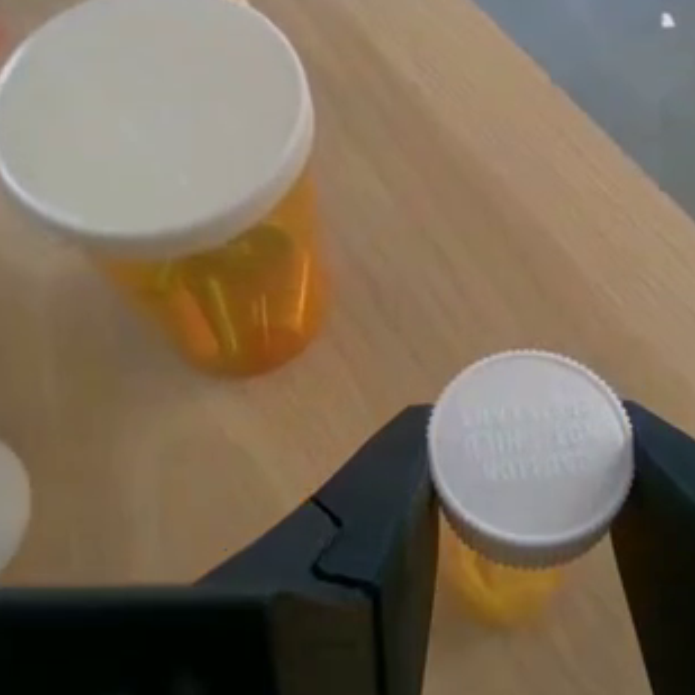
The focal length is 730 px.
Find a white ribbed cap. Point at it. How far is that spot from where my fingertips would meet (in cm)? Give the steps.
Where the fingertips would meet: pixel (525, 433), depth ≈ 10.9 cm
White ribbed cap: pixel (531, 455), depth ≈ 8.9 cm
Ahead = object depth - fingertip depth = 8.9 - 10.9 = -2.0 cm
Right of the fingertips ≈ -0.1 cm
Down from the fingertips ≈ -0.1 cm
Straight-line distance = √(ahead² + right² + down²) = √((-2.0)² + (-0.1)² + (-0.1)²) = 2.0 cm
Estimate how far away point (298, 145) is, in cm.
10.3
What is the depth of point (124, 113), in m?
0.102
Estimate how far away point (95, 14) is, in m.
0.109
